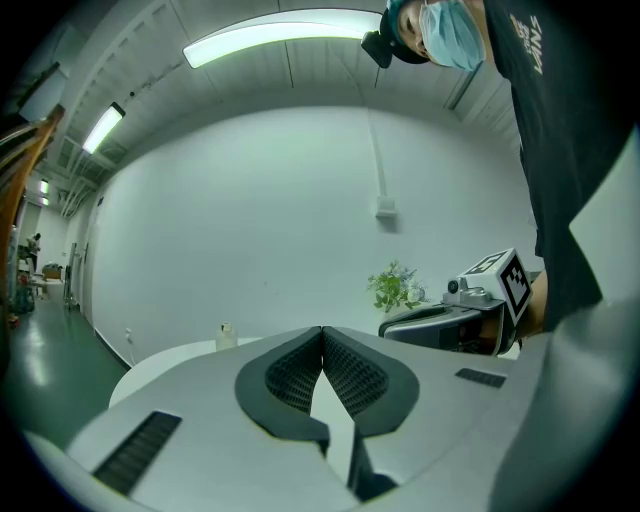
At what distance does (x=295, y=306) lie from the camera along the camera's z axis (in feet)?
2.12

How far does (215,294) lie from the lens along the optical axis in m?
0.68

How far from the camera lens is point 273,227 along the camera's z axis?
71.7cm

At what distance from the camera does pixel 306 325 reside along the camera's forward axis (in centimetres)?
62.8

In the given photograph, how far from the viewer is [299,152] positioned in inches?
31.37

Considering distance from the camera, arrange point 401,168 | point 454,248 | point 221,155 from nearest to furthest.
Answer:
point 454,248
point 401,168
point 221,155

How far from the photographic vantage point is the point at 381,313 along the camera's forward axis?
0.58 meters

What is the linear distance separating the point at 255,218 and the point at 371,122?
1.02m

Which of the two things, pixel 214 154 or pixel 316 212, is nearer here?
pixel 316 212

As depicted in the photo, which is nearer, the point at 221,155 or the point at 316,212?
the point at 316,212

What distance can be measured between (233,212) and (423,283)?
1.05m

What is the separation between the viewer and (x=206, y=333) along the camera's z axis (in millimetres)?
640

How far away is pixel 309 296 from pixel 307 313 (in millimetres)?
76

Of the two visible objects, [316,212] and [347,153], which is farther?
[347,153]

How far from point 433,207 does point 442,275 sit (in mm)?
371

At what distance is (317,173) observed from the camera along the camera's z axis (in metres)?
0.76

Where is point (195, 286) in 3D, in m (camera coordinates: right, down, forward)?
(-0.697, 0.180, 0.690)

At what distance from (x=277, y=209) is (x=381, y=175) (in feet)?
1.93

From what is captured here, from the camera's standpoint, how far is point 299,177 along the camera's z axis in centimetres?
76.2

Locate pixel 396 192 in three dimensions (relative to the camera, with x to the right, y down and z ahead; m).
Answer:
(0.403, -0.330, 0.722)

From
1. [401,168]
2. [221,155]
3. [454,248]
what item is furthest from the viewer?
[221,155]

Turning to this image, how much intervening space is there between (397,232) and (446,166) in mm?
672

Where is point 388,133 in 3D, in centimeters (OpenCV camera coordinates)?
(45.6, -81.6, 80.4)
